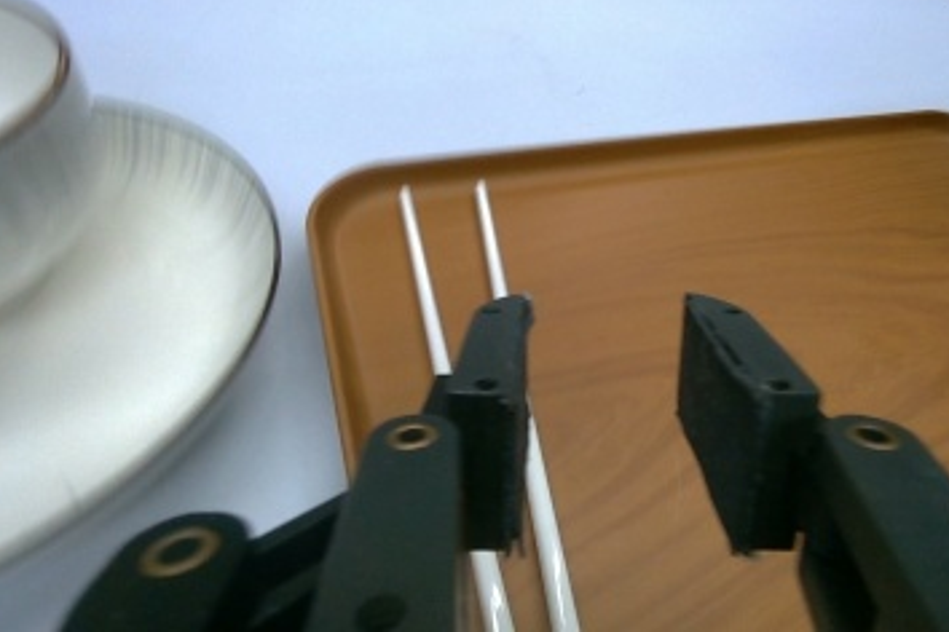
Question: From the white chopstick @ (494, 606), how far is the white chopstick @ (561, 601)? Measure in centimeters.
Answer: 1.7 cm

